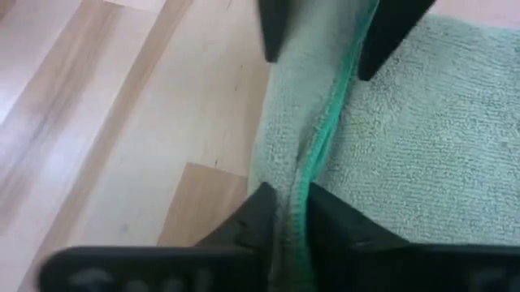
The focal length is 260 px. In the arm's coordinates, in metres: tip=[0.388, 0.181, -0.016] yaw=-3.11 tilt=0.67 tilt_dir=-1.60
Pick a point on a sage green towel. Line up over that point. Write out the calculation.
Sage green towel: pixel (409, 134)
Where the gripper would land: (286, 191)
Error right in the picture ≈ 0.058 m
Error up in the picture ≈ 0.027 m
Picture right, in the arm's axes = (cos(yaw), sin(yaw)) = (cos(-3.11), sin(-3.11)) = (-1.000, -0.032)
Picture up, in the arm's axes = (-sin(yaw), cos(yaw)) = (0.032, -1.000)
Move = error right * picture right + error up * picture up = 0.058 * (-1.000, -0.032) + 0.027 * (0.032, -1.000) = (-0.057, -0.029) m
Goal = tip + move = (0.388, 0.181) + (-0.057, -0.029) = (0.331, 0.152) m
Length of the move = sqrt((-0.057)^2 + (-0.029)^2) = 0.064 m
Lined up to begin with (within 0.02 m)? 0.064 >= 0.02, so no
